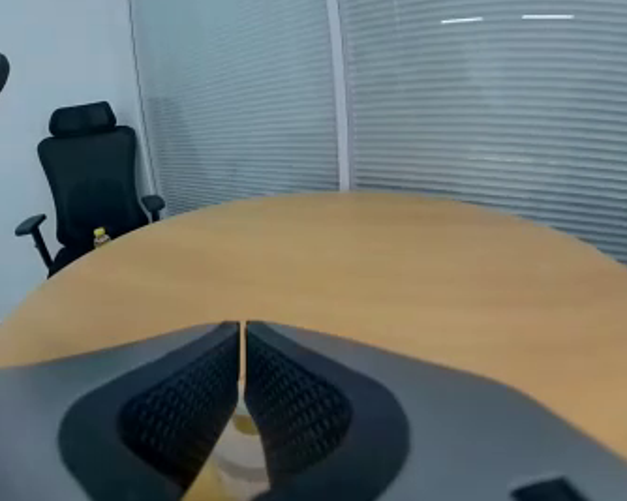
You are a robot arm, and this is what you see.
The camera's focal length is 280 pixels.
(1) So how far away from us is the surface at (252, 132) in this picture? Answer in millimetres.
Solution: About 943 millimeters from the camera.
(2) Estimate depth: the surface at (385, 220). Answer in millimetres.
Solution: About 640 millimeters.
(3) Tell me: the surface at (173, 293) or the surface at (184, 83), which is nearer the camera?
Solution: The surface at (173, 293) is nearer the lens.
